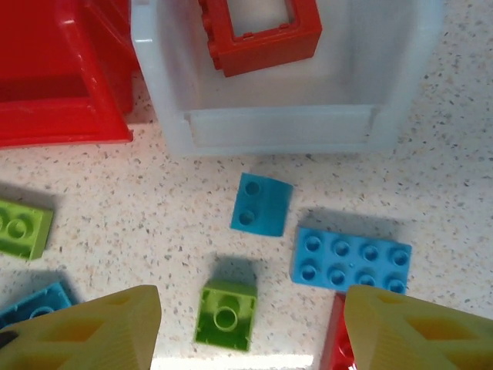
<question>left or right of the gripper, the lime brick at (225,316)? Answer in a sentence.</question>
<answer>The lateral correction needed for the lime brick at (225,316) is to the left.</answer>
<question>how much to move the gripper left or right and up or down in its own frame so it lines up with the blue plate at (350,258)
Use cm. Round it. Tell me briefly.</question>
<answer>Go 6cm to the right and 4cm down.</answer>
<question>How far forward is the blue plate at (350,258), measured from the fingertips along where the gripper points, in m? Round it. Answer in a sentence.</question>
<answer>Depth-wise, along the approach, the blue plate at (350,258) lies in front of the fingers by 0.07m.</answer>
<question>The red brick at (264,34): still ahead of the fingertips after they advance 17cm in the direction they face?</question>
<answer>no</answer>
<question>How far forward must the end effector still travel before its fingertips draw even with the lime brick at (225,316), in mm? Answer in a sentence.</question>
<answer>Looking down the gripper's axis, the fingertips are behind the lime brick at (225,316) by 52mm.</answer>
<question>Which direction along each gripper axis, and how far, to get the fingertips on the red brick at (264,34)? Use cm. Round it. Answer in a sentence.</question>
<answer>It's 1cm to the right, 8cm up and 11cm forward in the gripper's frame.</answer>
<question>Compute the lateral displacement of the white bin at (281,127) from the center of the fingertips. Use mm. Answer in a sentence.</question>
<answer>With respect to the gripper tips, the lateral displacement of the white bin at (281,127) is 15mm to the right.</answer>
